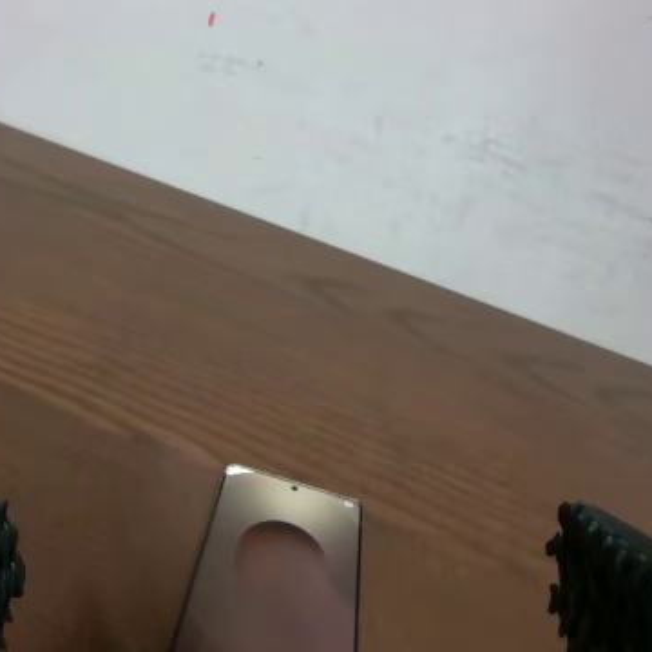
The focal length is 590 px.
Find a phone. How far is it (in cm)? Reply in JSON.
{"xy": [272, 596], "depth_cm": 26.6}
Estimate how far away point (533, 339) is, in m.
0.59
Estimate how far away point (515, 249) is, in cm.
59.3
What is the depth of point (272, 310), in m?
0.47
